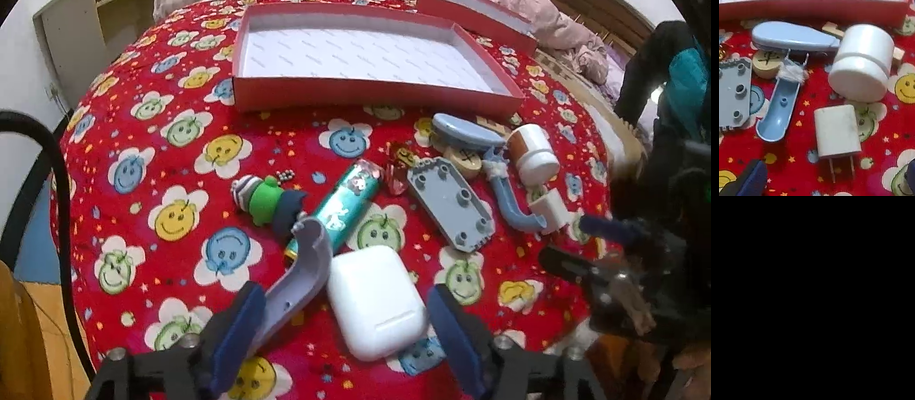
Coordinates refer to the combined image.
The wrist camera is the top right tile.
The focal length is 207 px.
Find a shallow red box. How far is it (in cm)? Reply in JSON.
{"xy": [797, 9], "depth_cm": 18.2}
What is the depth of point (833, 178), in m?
0.121
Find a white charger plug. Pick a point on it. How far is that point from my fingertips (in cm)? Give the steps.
Where the fingertips would meet: pixel (839, 162), depth ≈ 12.9 cm
White charger plug: pixel (837, 133), depth ≈ 11.8 cm
Ahead = object depth - fingertip depth = 11.8 - 12.9 = -1.1 cm
Right of the fingertips ≈ -0.1 cm
Down from the fingertips ≈ -2.0 cm
Straight-line distance = √(ahead² + right² + down²) = √((-1.1)² + (-0.1)² + (-2.0)²) = 2.3 cm
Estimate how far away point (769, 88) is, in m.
0.162
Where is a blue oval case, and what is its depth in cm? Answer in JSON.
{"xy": [790, 39], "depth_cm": 15.7}
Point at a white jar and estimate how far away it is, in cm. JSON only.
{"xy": [862, 62], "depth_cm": 12.6}
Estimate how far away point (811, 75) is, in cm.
16.6
